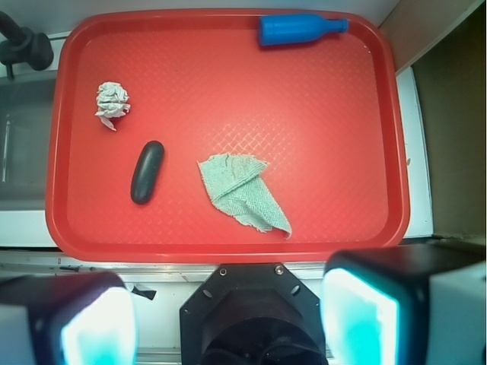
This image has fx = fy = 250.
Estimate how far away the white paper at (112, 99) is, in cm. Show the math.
Real span ~ 5.2 cm
Endpoints: (100, 119), (122, 86)
Apparent span = sqrt((122 - 100)**2 + (119 - 86)**2) = 40 px
Distance from the camera = focal length * real span / apparent span = 250 * 5.2 / 40 = 32.5 cm
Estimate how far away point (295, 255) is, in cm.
30.3
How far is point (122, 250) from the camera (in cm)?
31.1
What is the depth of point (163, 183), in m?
0.329
